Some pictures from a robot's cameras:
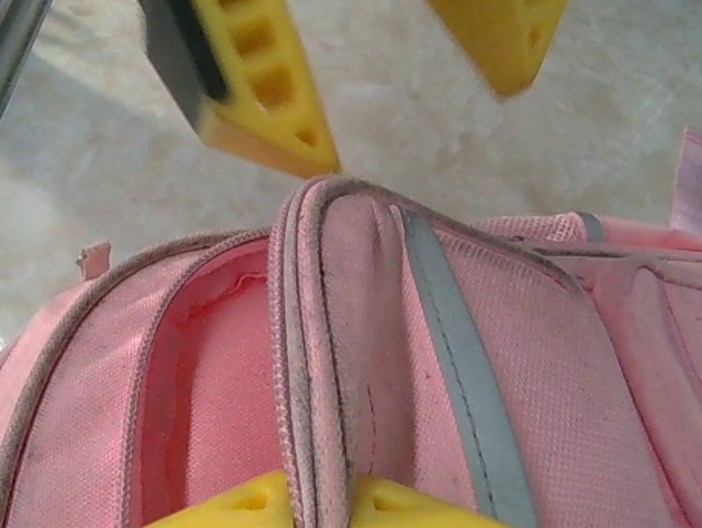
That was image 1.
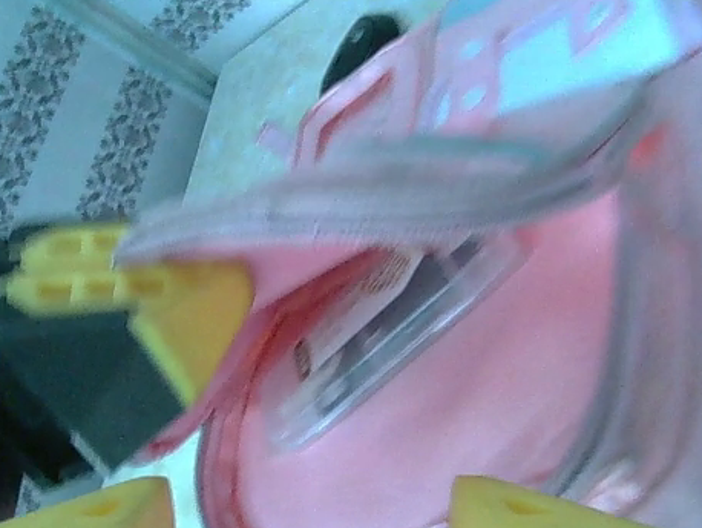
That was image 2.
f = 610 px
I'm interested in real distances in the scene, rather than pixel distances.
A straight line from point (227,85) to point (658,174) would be 68.2 cm long.
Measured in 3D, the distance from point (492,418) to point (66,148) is 69.1 cm.
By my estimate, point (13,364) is 14.3 cm from the camera.
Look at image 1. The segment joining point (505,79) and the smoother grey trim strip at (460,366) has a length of 8.9 cm.
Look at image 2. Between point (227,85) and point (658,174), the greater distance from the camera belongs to point (227,85).
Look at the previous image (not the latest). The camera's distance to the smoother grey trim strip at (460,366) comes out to 14.3 cm.
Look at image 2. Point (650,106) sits 21.3 cm from the camera.
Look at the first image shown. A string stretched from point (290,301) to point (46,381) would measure 8.2 cm.
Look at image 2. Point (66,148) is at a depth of 72.9 cm.
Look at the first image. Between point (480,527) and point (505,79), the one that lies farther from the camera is point (505,79).
